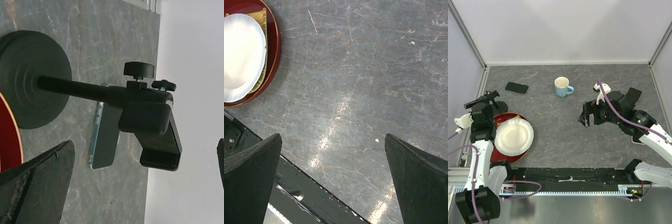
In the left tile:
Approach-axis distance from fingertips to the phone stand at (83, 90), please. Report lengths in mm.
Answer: 106 millimeters more.
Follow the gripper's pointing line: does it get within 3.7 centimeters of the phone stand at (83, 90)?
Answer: No
